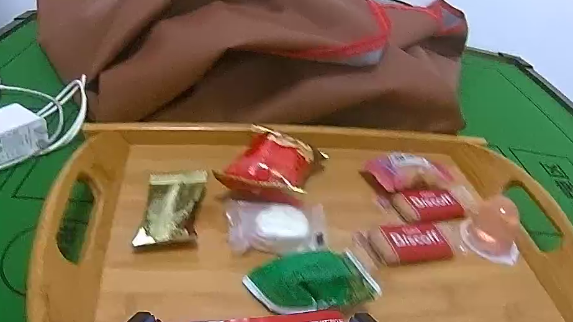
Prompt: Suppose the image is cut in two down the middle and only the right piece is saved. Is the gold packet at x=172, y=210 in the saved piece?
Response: no

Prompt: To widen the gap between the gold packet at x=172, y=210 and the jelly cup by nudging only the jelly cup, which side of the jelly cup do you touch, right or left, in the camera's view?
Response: left

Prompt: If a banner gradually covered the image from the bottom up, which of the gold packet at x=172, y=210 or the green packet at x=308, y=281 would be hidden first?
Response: the green packet

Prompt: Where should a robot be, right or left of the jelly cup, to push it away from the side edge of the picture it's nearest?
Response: right

